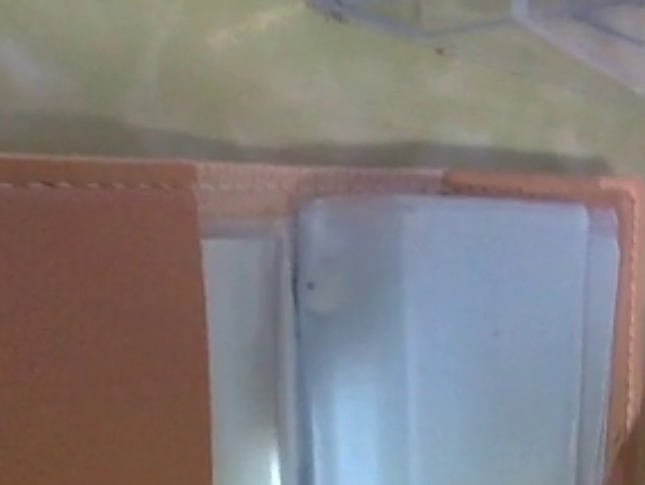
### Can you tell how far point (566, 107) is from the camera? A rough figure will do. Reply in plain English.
Along the camera's viewing axis, point (566, 107) is 0.16 metres out.

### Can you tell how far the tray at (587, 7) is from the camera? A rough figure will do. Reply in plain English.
Along the camera's viewing axis, the tray at (587, 7) is 0.12 metres out.

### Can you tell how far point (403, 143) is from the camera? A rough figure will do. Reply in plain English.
Along the camera's viewing axis, point (403, 143) is 0.13 metres out.

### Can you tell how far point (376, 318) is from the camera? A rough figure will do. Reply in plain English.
Along the camera's viewing axis, point (376, 318) is 0.11 metres out.

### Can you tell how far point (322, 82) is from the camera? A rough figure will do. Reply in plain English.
Along the camera's viewing axis, point (322, 82) is 0.12 metres out.

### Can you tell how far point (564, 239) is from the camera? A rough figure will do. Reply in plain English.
Along the camera's viewing axis, point (564, 239) is 0.14 metres out.

